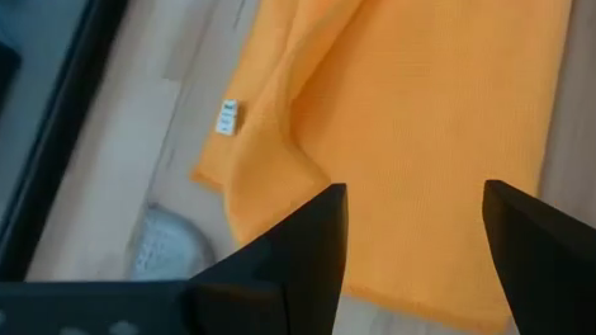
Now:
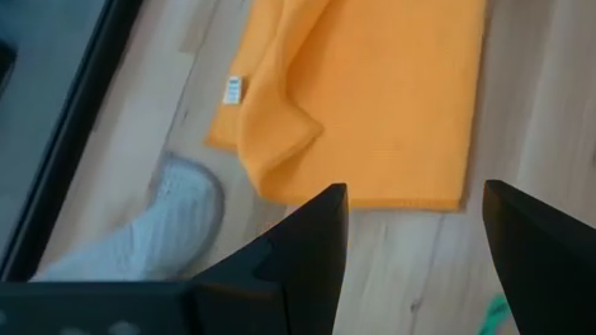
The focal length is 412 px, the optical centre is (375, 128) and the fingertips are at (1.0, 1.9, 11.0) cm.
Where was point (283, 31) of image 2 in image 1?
[290, 54]
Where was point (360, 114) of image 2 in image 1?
[382, 168]
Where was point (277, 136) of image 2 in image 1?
[274, 187]
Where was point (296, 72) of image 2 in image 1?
[303, 108]
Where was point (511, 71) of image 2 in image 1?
[595, 118]
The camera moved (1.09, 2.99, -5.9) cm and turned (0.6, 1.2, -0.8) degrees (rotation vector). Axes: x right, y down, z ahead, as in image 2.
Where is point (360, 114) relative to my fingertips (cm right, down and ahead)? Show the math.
In image 1: (382, 168)
Lens distortion: small
With the camera's turn undone = (382, 168) rotated by (-0.6, -1.2, 0.8) degrees = (373, 172)
Parallax in y = 172 - 114 = 58 px
Pixels from centre = 172 - 128 = 44 px
Depth = (focal length * move down - pixels from centre * move ahead) / parallax = (412 * 2.99 - 44 * (-5.9)) / 58 = (1231.88 - (-259.6)) / 58 = 1491.48 / 58 = 25.7 cm
Right of the camera = (x - centre x) * depth / focal length = (360 - 375) * 25.7 / 412 = -0.9 cm
Down from the camera = (y - centre y) * depth / focal length = (114 - 128) * 25.7 / 412 = -0.9 cm
Offset = (right, down, depth) - fingertips = (-0.9, -0.9, 25.7) - (1.0, 1.9, 11.0) = (-1.9, -2.8, 14.7) cm
Is that point where the fingertips would close? no
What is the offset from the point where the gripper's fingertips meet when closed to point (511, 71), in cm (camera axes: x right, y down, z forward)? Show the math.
In image 1: (595, 118)
Lens distortion: small
With the camera's turn undone = (595, 118) rotated by (-0.6, -1.2, 0.8) degrees = (584, 125)
Parallax in x = 584 - 511 = 73 px
Pixels from centre = 584 - 375 = 209 px
Depth = (focal length * move right - pixels from centre * move ahead) / parallax = (412 * 1.09 - 209 * (-5.9)) / 73 = (449.08 - (-1233.1)) / 73 = 1682.18 / 73 = 23.0 cm
Right of the camera = (x - centre x) * depth / focal length = (511 - 375) * 23.0 / 412 = 7.6 cm
Down from the camera = (y - centre y) * depth / focal length = (71 - 128) * 23.0 / 412 = -3.2 cm
Offset = (right, down, depth) - fingertips = (7.6, -3.2, 23.0) - (1.0, 1.9, 11.0) = (6.6, -5.1, 12.0) cm
Is that point where the fingertips would close? no
